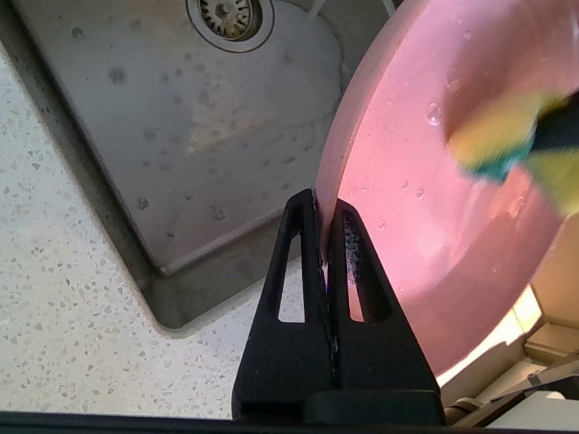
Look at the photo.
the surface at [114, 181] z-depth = 443 millimetres
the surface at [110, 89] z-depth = 449 millimetres
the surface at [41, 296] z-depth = 231 millimetres
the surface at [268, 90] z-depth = 532 millimetres
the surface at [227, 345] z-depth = 274 millimetres
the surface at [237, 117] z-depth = 511 millimetres
